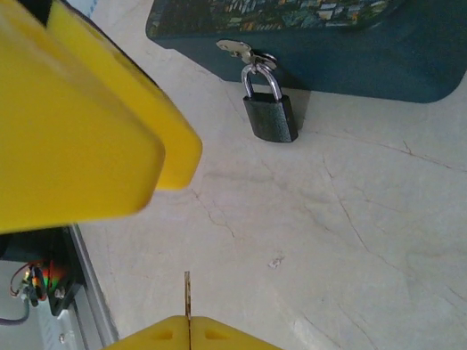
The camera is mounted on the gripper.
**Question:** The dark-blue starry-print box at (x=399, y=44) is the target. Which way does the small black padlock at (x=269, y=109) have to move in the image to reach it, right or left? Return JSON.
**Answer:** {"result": "right"}

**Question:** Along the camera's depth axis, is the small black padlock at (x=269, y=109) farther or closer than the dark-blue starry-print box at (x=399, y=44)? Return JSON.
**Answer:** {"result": "farther"}

